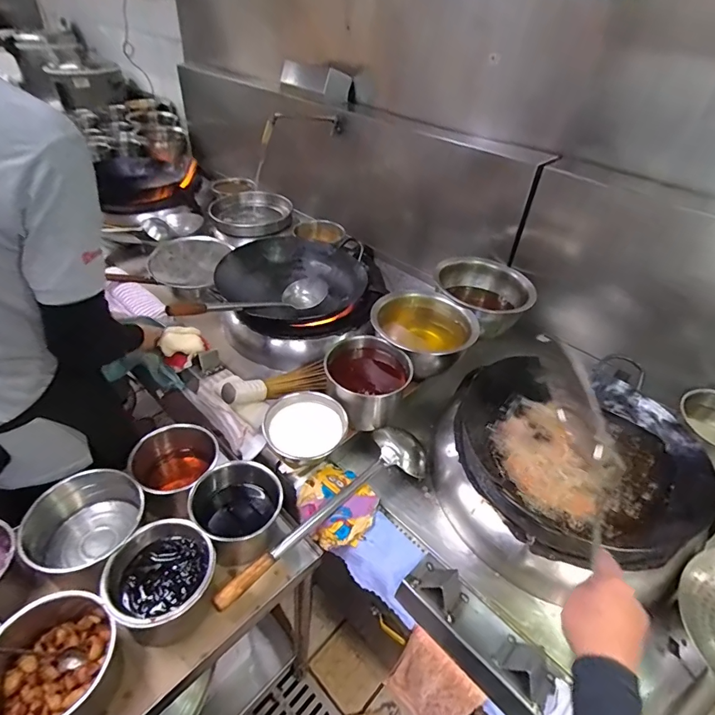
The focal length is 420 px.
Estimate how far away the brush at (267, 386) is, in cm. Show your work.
Edges: (220, 395), (325, 375)
Actual span parallel to the image plane ≈ 25.2 cm
Span in pixels = sqrt((325 - 220)^2 + (395 - 375)^2) = 107 px
Distance = focal length * actual span / span in pixels = 420 * 25.2 / 107 = 98.9 cm
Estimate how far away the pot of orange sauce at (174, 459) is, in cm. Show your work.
Edges: (129, 459), (217, 459)
Actual span parallel to the image plane ≈ 17.5 cm
Span in pixels = 217 - 129 = 88 px
Distance = focal length * actual span / span in pixels = 420 * 17.5 / 88 = 83.5 cm
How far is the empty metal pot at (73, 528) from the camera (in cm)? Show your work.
Edges: (29, 567), (130, 476)
Actual span parallel to the image plane ≈ 23.3 cm
Span in pixels = sqrt((130 - 29)^2 + (567 - 476)^2) = 136 px
Distance = focal length * actual span / span in pixels = 420 * 23.3 / 136 = 72.0 cm
